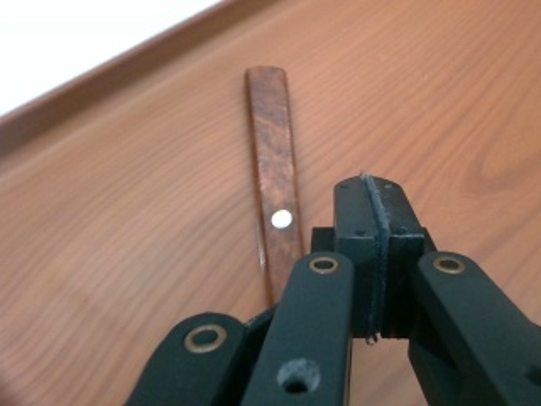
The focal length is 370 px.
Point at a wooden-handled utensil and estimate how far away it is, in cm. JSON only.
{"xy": [274, 192], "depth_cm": 13.3}
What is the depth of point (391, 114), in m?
0.157
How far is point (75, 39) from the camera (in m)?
0.139
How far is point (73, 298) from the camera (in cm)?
11.1
